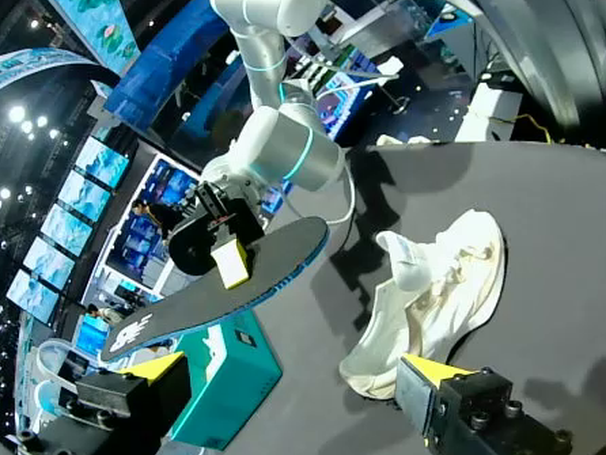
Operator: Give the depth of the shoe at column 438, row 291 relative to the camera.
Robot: roughly 286 mm
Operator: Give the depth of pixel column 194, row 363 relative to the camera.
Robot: roughly 839 mm
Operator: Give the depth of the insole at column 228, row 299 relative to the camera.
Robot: roughly 209 mm
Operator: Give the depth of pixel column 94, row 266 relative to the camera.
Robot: roughly 4973 mm
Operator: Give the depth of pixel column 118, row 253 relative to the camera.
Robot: roughly 5141 mm
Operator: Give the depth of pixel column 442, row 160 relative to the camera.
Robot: roughly 528 mm
